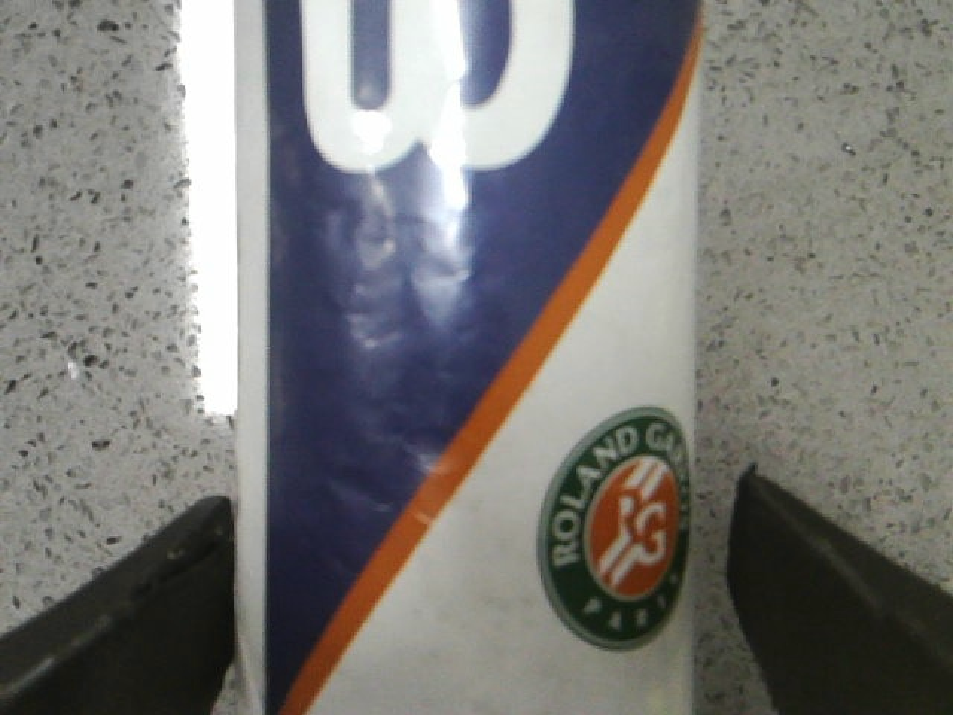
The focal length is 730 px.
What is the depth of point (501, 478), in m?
0.076
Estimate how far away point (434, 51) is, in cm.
7.2
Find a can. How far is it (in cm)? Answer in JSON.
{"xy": [460, 298], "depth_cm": 7.4}
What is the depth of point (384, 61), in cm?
7.3
